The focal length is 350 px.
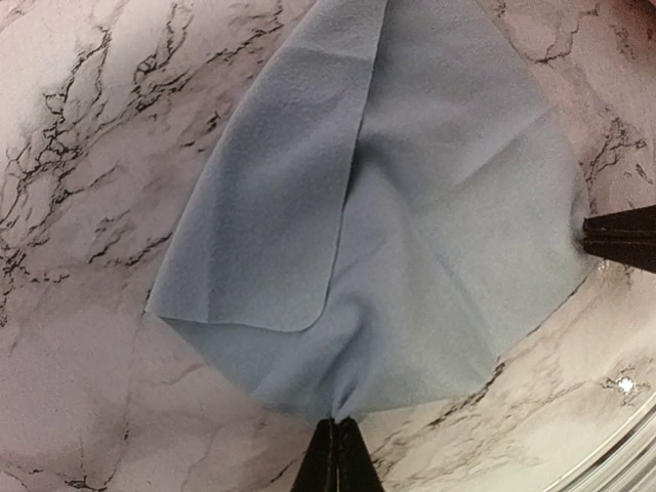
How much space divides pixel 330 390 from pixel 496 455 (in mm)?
69

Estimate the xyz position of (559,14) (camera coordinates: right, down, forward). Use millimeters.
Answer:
(79, -83, 84)

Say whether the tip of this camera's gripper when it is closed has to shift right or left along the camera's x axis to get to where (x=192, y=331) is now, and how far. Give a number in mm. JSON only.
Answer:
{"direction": "left", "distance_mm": 40}

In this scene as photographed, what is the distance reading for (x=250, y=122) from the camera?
8.2 centimetres

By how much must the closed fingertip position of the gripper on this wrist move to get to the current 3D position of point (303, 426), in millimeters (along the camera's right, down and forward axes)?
(-10, -1, 1)

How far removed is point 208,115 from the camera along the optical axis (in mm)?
83

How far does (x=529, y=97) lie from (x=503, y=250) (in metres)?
0.048

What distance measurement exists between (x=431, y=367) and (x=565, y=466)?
0.304ft

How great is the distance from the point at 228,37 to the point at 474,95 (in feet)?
0.231

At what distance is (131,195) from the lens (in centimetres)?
8.4

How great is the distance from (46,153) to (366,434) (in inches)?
5.26

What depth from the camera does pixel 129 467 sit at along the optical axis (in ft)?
0.306

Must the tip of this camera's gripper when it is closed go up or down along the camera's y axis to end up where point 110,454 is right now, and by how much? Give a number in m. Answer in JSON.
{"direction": "down", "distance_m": 0.020}

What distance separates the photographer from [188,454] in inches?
3.68

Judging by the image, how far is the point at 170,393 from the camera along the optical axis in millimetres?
91

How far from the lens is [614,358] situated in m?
0.099

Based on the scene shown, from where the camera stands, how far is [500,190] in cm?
8.8

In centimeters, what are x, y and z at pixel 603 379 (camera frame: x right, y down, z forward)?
(10.4, 4.9, 10.0)

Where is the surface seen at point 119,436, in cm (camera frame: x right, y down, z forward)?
(-7.4, 6.3, 9.2)

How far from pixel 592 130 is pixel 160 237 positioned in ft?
0.455

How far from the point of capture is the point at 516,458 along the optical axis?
10.1 centimetres

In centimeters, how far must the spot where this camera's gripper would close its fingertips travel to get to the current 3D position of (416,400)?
2.5
